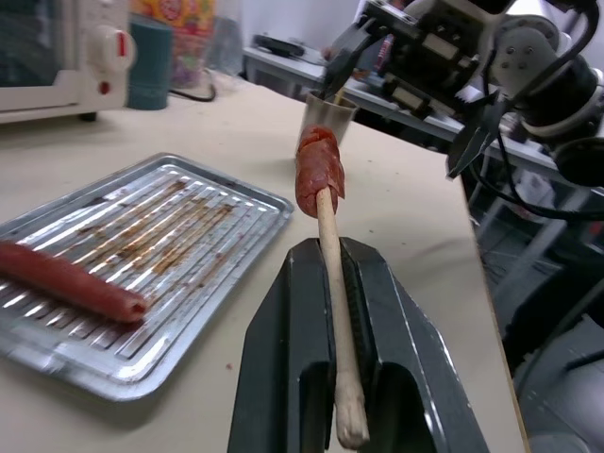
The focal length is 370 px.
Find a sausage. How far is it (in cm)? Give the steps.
Pixel: (44, 273)
Edge pixels: (63, 299), (77, 266)
Span in pixels = √((77 - 63)² + (299 - 266)²) = 36 px
Physical span ≈ 1.7 cm
Depth = focal length · physical span / span in pixels = 370 · 1.7 / 36 = 17.5 cm
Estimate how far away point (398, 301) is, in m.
0.07
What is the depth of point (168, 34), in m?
0.43
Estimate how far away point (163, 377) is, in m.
0.16
